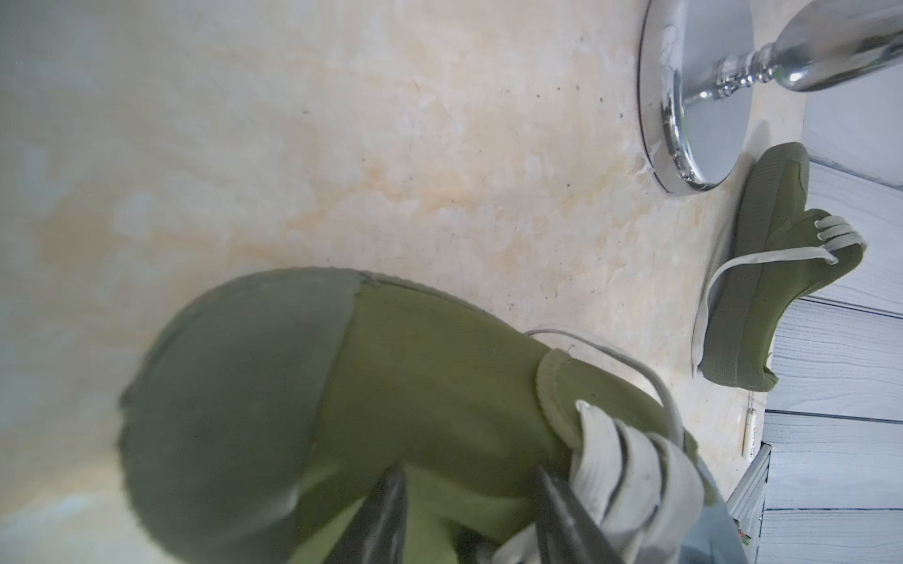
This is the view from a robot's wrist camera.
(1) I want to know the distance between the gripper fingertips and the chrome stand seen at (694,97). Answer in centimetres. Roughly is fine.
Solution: It measures 26 cm.
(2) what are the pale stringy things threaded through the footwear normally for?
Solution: they're laces, used to tighten and fasten shoes on your feet.
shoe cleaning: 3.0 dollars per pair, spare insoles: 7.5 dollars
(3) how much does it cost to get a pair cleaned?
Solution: 3.0 dollars
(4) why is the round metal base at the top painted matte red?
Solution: it isn't matte red, it's shiny silver.
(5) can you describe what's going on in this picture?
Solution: a green shoe with pale laces fills the lower part of the view, close to the camera, with dark gripper tips at the bottom edge. a matching shoe lies on its side over on the right, near a shiny metal base. everything sits on a mottled cream and tan surface, with whitish wood-look boards along the right side.
